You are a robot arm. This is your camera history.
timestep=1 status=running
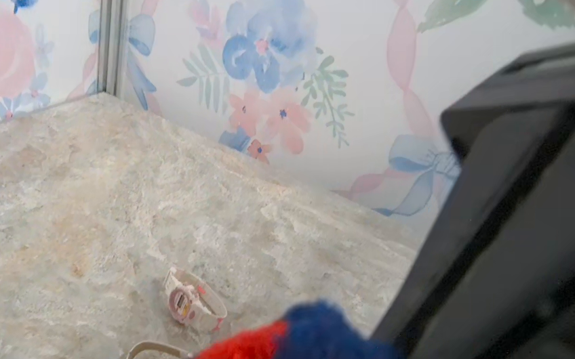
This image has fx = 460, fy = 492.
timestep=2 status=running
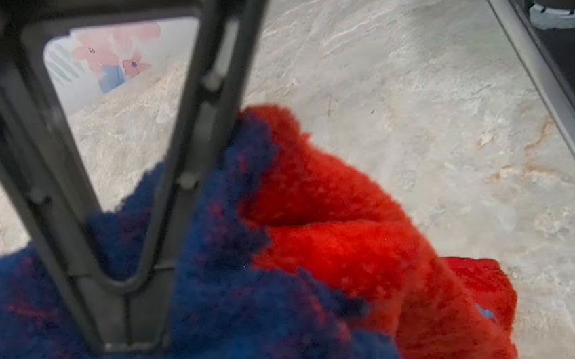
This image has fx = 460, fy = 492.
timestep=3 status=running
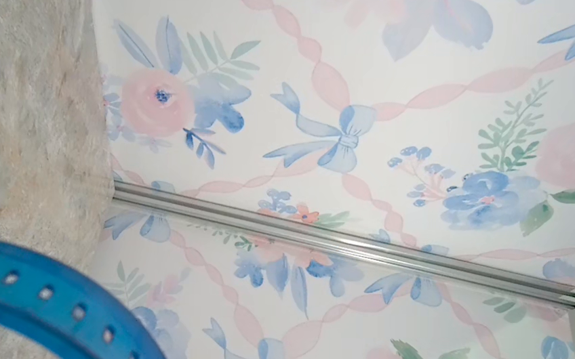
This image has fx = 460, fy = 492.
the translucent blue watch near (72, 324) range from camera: 0.07 m.
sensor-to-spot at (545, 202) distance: 0.85 m.
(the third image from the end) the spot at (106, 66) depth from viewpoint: 0.78 m.
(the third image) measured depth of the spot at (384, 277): 0.95 m.
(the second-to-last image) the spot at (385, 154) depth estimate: 0.35 m.
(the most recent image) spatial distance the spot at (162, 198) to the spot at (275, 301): 0.29 m.
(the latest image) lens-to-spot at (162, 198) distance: 0.87 m.
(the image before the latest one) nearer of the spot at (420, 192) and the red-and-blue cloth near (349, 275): The red-and-blue cloth near (349, 275).
